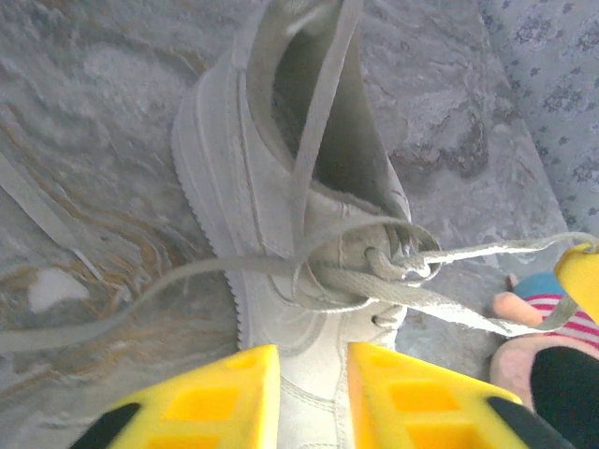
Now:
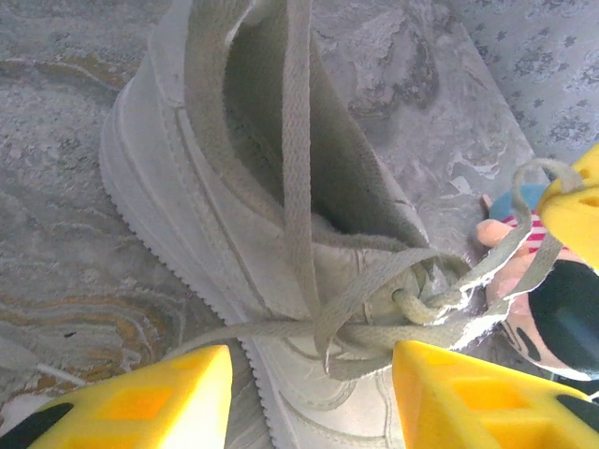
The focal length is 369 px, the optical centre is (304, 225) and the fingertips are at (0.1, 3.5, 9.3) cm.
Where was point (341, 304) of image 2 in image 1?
[319, 235]
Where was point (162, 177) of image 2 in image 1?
[215, 127]
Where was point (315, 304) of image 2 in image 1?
[299, 235]
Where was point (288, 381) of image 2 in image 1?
[263, 323]
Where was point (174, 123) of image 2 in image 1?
[235, 81]
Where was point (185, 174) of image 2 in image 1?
[232, 122]
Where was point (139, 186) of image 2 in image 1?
[197, 140]
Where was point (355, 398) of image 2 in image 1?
[316, 349]
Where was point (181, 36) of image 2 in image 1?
[256, 23]
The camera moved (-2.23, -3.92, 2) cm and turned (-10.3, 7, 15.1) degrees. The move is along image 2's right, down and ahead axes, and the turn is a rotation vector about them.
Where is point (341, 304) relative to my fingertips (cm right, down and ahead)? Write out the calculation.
In image 1: (319, 235)
Lens distortion: small
Corrected for the turn = (319, 235) rotated by (10.3, -7, -15.1) degrees = (267, 171)
Shift in y = 171 - 304 = -133 px
Pixels from centre = 171 - 225 = -54 px
Depth = (focal length * move down - pixels from centre * move ahead) / shift = (369 * (-3.92) - (-54) * 2) / (-133) = (-1446.48 - (-108)) / (-133) = -1338.48 / (-133) = 10.1 cm
Right of the camera = (x - centre x) * depth / focal length = (341 - 304) * 10.1 / 369 = 1.0 cm
Down from the camera = (y - centre y) * depth / focal length = (304 - 225) * 10.1 / 369 = 2.2 cm
Offset = (right, down, depth) - fingertips = (1.0, 2.2, 10.1) - (0.1, 3.5, 9.3) = (0.9, -1.3, 0.8) cm
Between the fingers? maybe
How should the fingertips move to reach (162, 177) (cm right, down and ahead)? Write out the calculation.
In image 1: (215, 127)
Lens distortion: small
Corrected for the turn = (215, 127) rotated by (10.3, -7, -15.1) degrees = (124, 83)
Shift in y = 83 - 177 = -94 px
Pixels from centre = 83 - 225 = -142 px
Depth = (focal length * move down - pixels from centre * move ahead) / shift = (369 * (-3.92) - (-142) * 2) / (-94) = (-1446.48 - (-284)) / (-94) = -1162.48 / (-94) = 12.4 cm
Right of the camera = (x - centre x) * depth / focal length = (162 - 304) * 12.4 / 369 = -4.8 cm
Down from the camera = (y - centre y) * depth / focal length = (177 - 225) * 12.4 / 369 = -1.6 cm
Offset = (right, down, depth) - fingertips = (-4.8, -1.6, 12.4) - (0.1, 3.5, 9.3) = (-4.9, -5.1, 3.1) cm
Between the fingers? no
